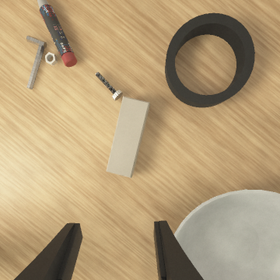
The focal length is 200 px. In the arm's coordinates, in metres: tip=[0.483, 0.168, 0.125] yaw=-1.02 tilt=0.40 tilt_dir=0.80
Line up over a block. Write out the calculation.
Block: pixel (127, 136)
Where the gripper would land: (143, 171)
Error right in the picture ≈ -0.015 m
Error up in the picture ≈ 0.047 m
Picture right, in the arm's axes = (cos(yaw), sin(yaw)) = (cos(-1.02), sin(-1.02)) = (0.523, -0.852)
Picture up, in the arm's axes = (-sin(yaw), cos(yaw)) = (0.852, 0.523)
Move = error right × picture right + error up × picture up = -0.015 × (0.523, -0.852) + 0.047 × (0.852, 0.523) = (0.032, 0.037) m
New position = tip + move = (0.483, 0.168) + (0.032, 0.037) = (0.515, 0.205) m
Distance to move = √(0.032² + 0.037²) = 0.049 m
Lined up already (within 0.02 m)? 0.049 ≥ 0.02, so no
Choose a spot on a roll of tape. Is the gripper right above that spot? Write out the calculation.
Roll of tape: pixel (224, 32)
Where the gripper would land: (143, 171)
Error right in the picture ≈ 0.098 m
Error up in the picture ≈ 0.162 m
Picture right, in the arm's axes = (cos(yaw), sin(yaw)) = (cos(-1.02), sin(-1.02)) = (0.523, -0.852)
Picture up, in the arm's axes = (-sin(yaw), cos(yaw)) = (0.852, 0.523)
Move = error right × picture right + error up × picture up = 0.098 × (0.523, -0.852) + 0.162 × (0.852, 0.523) = (0.189, 0.001) m
New position = tip + move = (0.483, 0.168) + (0.189, 0.001) = (0.672, 0.169) m
Distance to move = √(0.189² + 0.001²) = 0.189 m
Lined up (within 0.02 m)? 0.189 ≥ 0.02, so no
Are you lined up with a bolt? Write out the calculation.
Bolt: pixel (109, 87)
Where the gripper would land: (143, 171)
Error right in the picture ≈ -0.038 m
Error up in the picture ≈ 0.109 m
Picture right, in the arm's axes = (cos(yaw), sin(yaw)) = (cos(-1.02), sin(-1.02)) = (0.523, -0.852)
Picture up, in the arm's axes = (-sin(yaw), cos(yaw)) = (0.852, 0.523)
Move = error right × picture right + error up × picture up = -0.038 × (0.523, -0.852) + 0.109 × (0.852, 0.523) = (0.073, 0.089) m
New position = tip + move = (0.483, 0.168) + (0.073, 0.089) = (0.556, 0.257) m
Distance to move = √(0.073² + 0.089²) = 0.115 m
Lined up (within 0.02 m)? 0.115 ≥ 0.02, so no
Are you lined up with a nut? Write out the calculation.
Nut: pixel (49, 57)
Where the gripper would land: (143, 171)
Error right in the picture ≈ -0.119 m
Error up in the picture ≈ 0.153 m
Picture right, in the arm's axes = (cos(yaw), sin(yaw)) = (cos(-1.02), sin(-1.02)) = (0.523, -0.852)
Picture up, in the arm's axes = (-sin(yaw), cos(yaw)) = (0.852, 0.523)
Move = error right × picture right + error up × picture up = -0.119 × (0.523, -0.852) + 0.153 × (0.852, 0.523) = (0.068, 0.181) m
New position = tip + move = (0.483, 0.168) + (0.068, 0.181) = (0.551, 0.349) m
Distance to move = √(0.068² + 0.181²) = 0.193 m
Lined up (within 0.02 m)? 0.193 ≥ 0.02, so no
